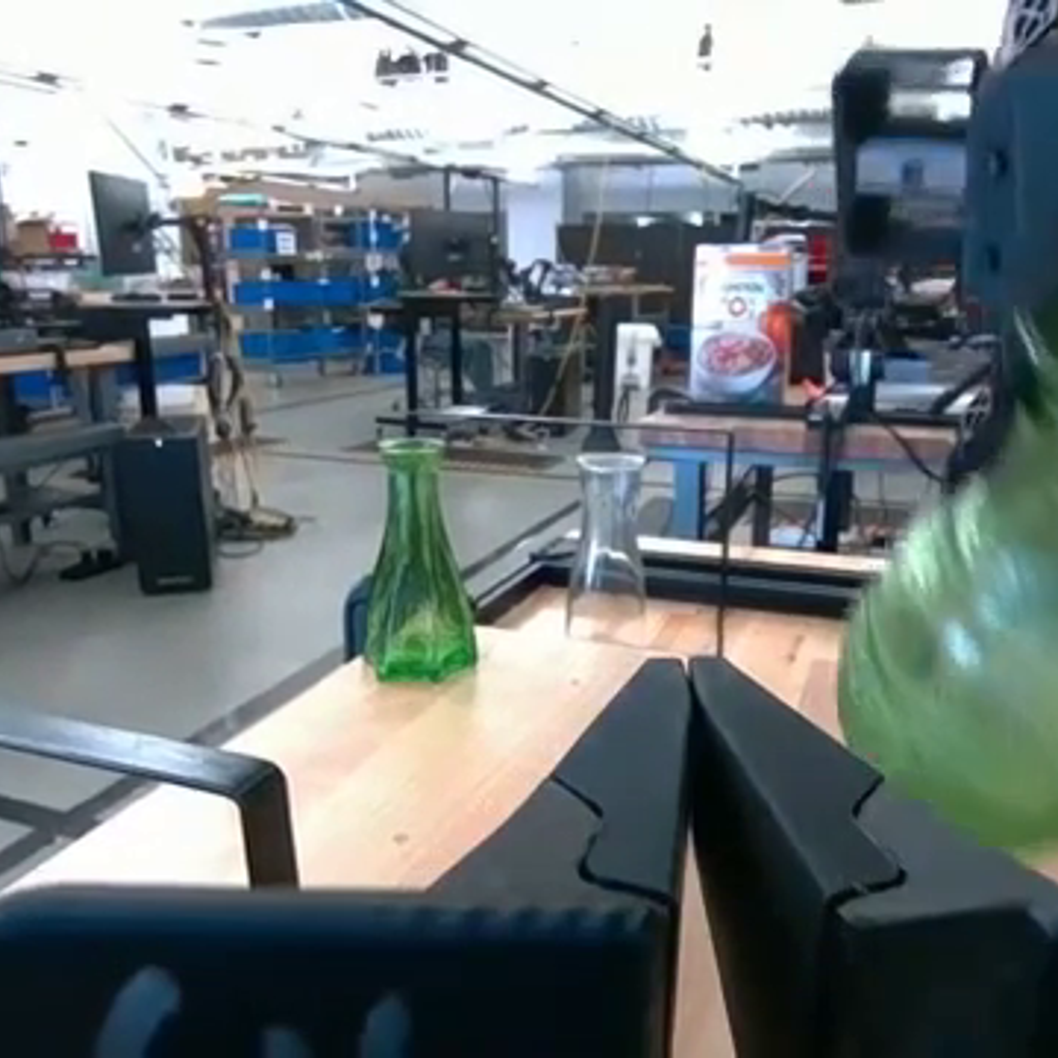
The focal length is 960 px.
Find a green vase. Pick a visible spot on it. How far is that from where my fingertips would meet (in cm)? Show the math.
Where the fingertips would meet: at (697, 705), depth ≈ 11.0 cm
Green vase: at (421, 633), depth ≈ 52.7 cm
Forward = object depth - fingertip depth = 52.7 - 11.0 = 41.7 cm
Right of the fingertips ≈ -11.3 cm
Down from the fingertips ≈ 3.3 cm
Straight-line distance = √(forward² + right² + down²) = √(41.7² + (-11.3)² + 3.3²) = 43.3 cm
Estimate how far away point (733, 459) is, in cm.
188.5
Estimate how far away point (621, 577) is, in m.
0.682
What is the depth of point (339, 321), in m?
5.314
